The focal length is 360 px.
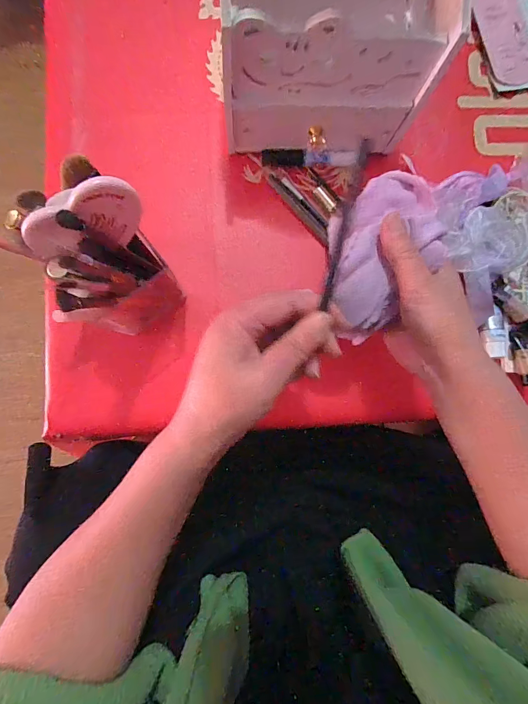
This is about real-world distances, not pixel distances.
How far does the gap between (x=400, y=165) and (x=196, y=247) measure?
0.24 metres

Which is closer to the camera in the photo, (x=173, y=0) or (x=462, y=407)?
(x=462, y=407)

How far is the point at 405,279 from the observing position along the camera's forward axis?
0.26 meters

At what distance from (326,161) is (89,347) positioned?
1.026ft

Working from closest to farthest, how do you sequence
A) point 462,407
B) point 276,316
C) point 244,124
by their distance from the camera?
point 276,316, point 462,407, point 244,124

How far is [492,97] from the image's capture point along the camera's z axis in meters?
0.40

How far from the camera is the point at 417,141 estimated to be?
40.9 cm

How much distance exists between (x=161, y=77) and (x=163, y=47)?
3.1 centimetres

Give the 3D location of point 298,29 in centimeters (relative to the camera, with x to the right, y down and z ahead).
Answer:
(2.5, -23.0, 25.6)

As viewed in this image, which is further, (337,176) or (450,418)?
(337,176)

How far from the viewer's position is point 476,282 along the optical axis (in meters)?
0.35

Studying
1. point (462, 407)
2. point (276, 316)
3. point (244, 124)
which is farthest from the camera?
point (244, 124)

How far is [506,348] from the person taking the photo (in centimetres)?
37.9

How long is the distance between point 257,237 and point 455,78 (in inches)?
11.51

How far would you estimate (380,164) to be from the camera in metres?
0.40

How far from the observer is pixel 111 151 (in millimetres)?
384

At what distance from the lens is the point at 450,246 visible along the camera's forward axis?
13.14 inches

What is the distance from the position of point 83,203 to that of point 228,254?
0.17 meters

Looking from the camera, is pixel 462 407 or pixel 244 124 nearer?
pixel 462 407

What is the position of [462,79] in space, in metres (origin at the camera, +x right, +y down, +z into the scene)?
(0.224, -0.308, 0.405)

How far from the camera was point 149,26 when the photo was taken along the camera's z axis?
391 mm

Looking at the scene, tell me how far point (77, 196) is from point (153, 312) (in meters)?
0.15

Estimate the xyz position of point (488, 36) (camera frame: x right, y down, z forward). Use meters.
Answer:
(0.250, -0.353, 0.400)
